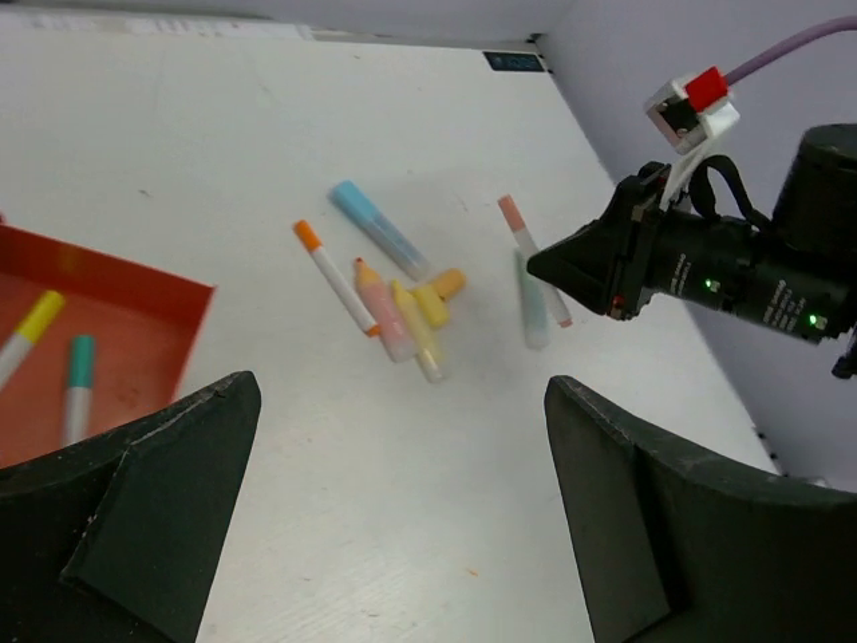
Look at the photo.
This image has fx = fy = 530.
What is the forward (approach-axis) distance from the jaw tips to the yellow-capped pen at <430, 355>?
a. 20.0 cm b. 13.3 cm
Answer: a
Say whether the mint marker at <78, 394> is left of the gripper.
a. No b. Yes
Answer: b
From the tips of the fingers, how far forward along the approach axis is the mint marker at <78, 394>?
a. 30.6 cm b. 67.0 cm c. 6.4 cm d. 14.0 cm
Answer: c
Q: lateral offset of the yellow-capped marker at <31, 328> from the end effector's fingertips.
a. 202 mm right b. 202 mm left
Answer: b
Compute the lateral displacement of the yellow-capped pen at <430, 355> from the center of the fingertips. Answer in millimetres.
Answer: 15 mm right
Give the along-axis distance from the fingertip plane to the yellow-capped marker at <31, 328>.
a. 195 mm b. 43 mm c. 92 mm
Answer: c
